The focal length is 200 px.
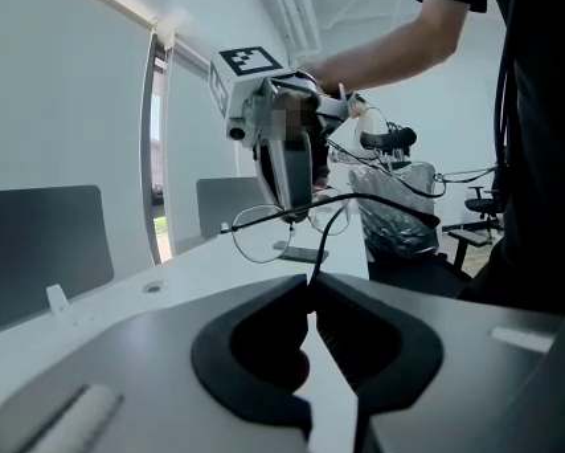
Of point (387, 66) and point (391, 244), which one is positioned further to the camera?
point (391, 244)

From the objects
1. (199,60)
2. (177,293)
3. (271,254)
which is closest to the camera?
(177,293)

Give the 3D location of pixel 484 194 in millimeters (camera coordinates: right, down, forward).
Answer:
(3254, -346, 2241)

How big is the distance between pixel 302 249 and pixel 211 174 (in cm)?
93.8

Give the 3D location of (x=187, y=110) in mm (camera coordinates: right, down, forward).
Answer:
(-599, -661, 1032)

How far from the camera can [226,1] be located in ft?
3.00

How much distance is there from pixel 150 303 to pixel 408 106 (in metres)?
3.60

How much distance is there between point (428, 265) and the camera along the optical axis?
0.94 metres

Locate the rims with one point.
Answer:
[263,232]

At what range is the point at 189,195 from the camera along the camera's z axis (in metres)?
1.12

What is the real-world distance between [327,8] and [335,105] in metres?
3.74

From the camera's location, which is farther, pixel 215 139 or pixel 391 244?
pixel 215 139

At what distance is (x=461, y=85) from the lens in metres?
1.92

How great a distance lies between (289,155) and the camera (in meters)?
0.17

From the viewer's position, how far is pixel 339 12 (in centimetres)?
199.4

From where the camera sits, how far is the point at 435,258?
980mm

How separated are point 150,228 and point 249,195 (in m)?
0.54

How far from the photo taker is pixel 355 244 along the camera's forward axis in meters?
0.65
